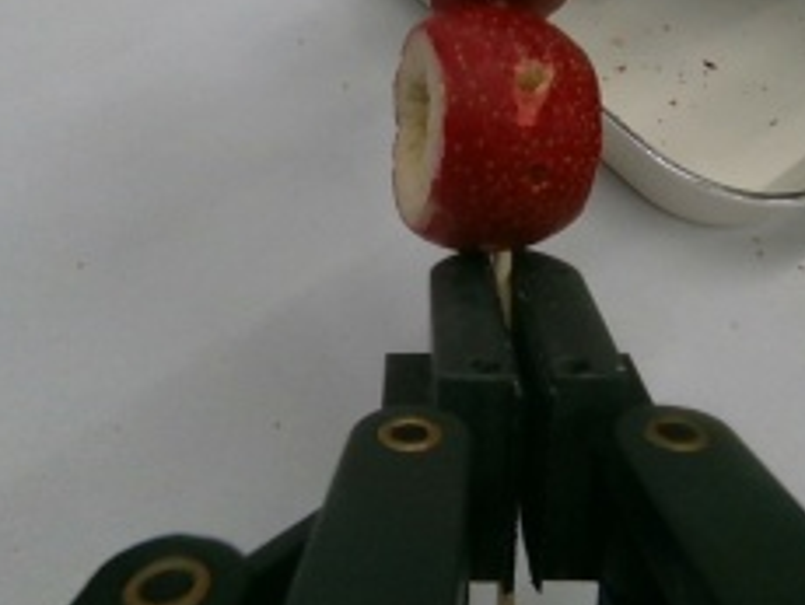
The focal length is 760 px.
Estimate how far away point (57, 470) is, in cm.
12.4
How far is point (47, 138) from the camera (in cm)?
16.2
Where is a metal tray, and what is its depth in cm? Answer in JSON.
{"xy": [792, 15], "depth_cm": 21.0}
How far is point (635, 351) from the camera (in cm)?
14.9
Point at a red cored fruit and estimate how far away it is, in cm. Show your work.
Location: (495, 82)
Endpoints: (497, 8), (497, 250)
Span in pixels = 250 - 8 = 242 px
Actual span: about 2.8 cm
Distance = focal length * actual span / span in pixels = 760 * 2.8 / 242 = 8.8 cm
